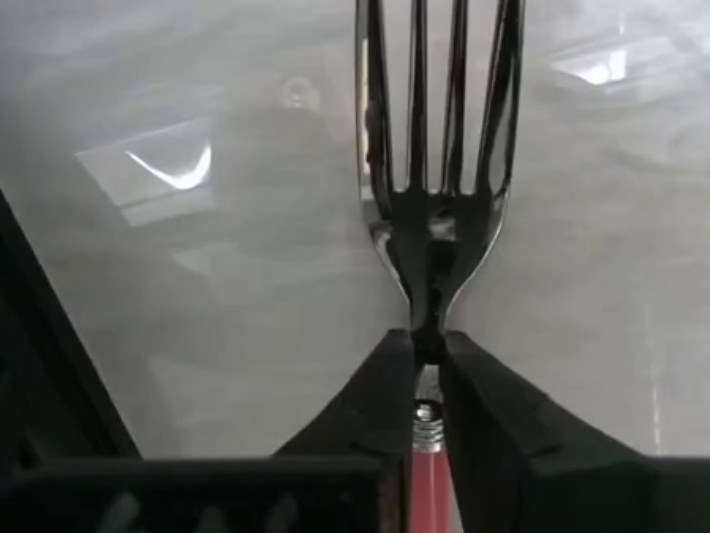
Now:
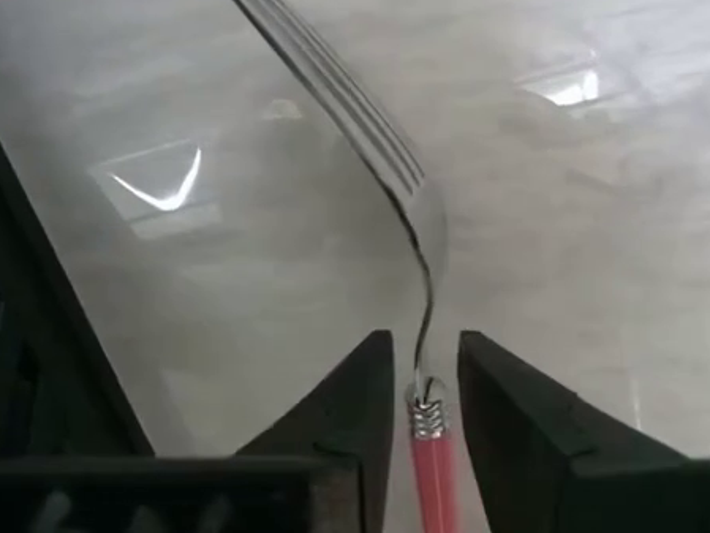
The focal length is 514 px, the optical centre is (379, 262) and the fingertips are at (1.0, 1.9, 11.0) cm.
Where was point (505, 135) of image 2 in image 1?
[539, 113]
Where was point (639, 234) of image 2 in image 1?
[686, 228]
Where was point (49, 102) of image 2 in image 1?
[9, 59]
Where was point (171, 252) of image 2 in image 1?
[165, 239]
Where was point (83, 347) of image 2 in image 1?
[57, 338]
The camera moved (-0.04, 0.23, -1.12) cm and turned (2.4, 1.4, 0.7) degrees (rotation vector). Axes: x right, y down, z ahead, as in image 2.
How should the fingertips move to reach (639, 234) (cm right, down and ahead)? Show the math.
In image 1: (686, 228)
Lens distortion: small
Corrected for the turn = (686, 228) rotated by (-2.4, -1.4, -0.7) degrees = (668, 246)
Disparity in x = 668 - 639 = 29 px
Pixels from centre = 668 - 379 = 289 px
Depth = (focal length * move right - pixels from centre * move ahead) / disparity = (514 * (-0.04) - 289 * (-1.12)) / 29 = (-20.56 - (-323.68)) / 29 = 303.12 / 29 = 10.5 cm
Right of the camera = (x - centre x) * depth / focal length = (639 - 379) * 10.5 / 514 = 5.3 cm
Down from the camera = (y - centre y) * depth / focal length = (234 - 262) * 10.5 / 514 = -0.6 cm
Offset = (right, down, depth) - fingertips = (5.3, -0.6, 10.5) - (1.0, 1.9, 11.0) = (4.3, -2.5, -0.5) cm
Is that point where the fingertips would close? no
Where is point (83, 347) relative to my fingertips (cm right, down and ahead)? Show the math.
In image 1: (57, 338)
Lens distortion: small
Corrected for the turn = (57, 338) rotated by (-2.4, -1.4, -0.7) degrees = (38, 366)
Disparity in x = 38 - 83 = -45 px
Pixels from centre = 38 - 379 = -341 px
Depth = (focal length * move right - pixels from centre * move ahead) / disparity = (514 * (-0.04) - (-341) * (-1.12)) / (-45) = (-20.56 - 381.92) / (-45) = -402.48 / (-45) = 8.9 cm
Right of the camera = (x - centre x) * depth / focal length = (83 - 379) * 8.9 / 514 = -5.1 cm
Down from the camera = (y - centre y) * depth / focal length = (347 - 262) * 8.9 / 514 = 1.5 cm
Offset = (right, down, depth) - fingertips = (-5.1, 1.5, 8.9) - (1.0, 1.9, 11.0) = (-6.1, -0.4, -2.1) cm
Is that point where the fingertips would close? no
